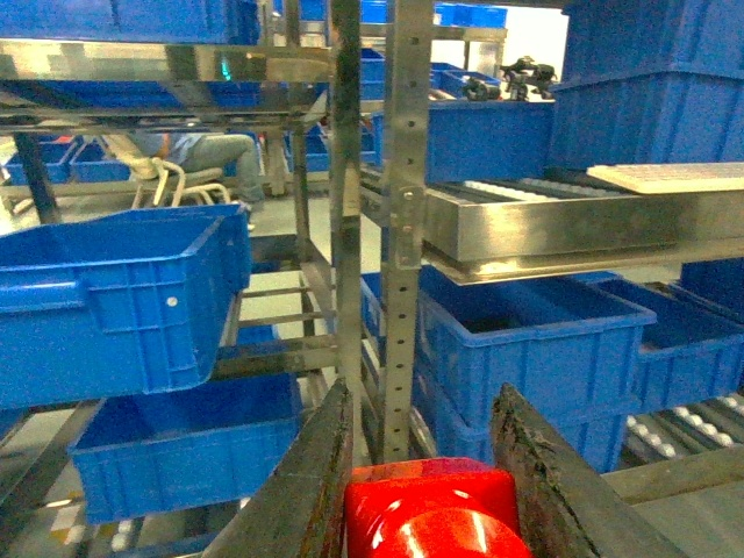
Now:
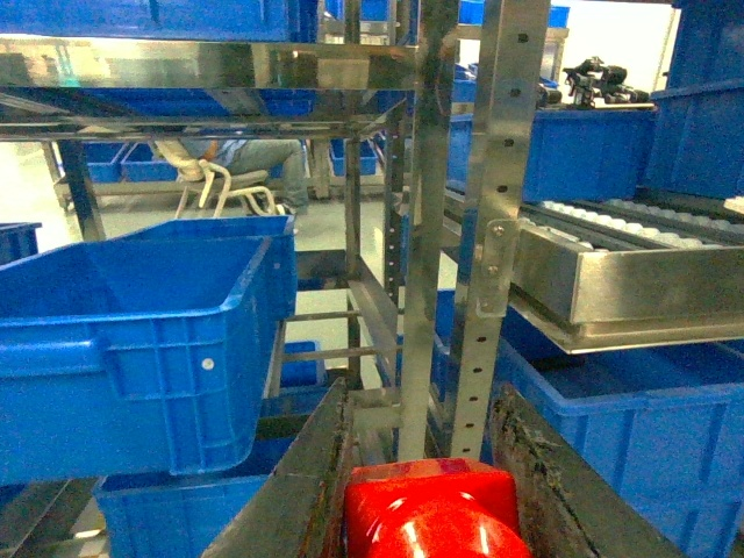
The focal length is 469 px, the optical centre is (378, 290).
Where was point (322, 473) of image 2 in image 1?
on the gripper
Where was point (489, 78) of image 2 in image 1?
[392, 73]
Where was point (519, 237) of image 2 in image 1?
[425, 201]
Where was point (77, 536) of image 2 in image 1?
[50, 505]
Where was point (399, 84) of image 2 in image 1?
[319, 77]
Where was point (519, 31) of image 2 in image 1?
[411, 34]
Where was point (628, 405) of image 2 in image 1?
[523, 336]
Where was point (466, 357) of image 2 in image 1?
[392, 305]
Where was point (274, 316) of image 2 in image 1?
[229, 286]
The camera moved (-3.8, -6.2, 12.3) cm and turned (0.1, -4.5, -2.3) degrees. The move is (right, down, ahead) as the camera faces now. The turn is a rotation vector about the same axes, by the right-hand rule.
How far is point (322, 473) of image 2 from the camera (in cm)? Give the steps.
In image 1: it moves with the camera, so can't triangulate
Depth by eye ≈ 7.0 cm
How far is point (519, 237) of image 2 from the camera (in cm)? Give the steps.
In image 1: (425, 201)
Lens distortion: small
Without the rotation = (425, 201) rotated by (-0.1, 4.5, 2.3) degrees = (466, 204)
Disparity in x = 466 - 519 = -53 px
Pixels from centre = 466 - 378 = 88 px
Depth = (focal length × move right - pixels from centre × move ahead) / disparity = (469 × (-3.8) - 88 × 12.3) / (-53) = (-1782.2 - 1082.4) / (-53) = -2864.6 / (-53) = 54.0 cm
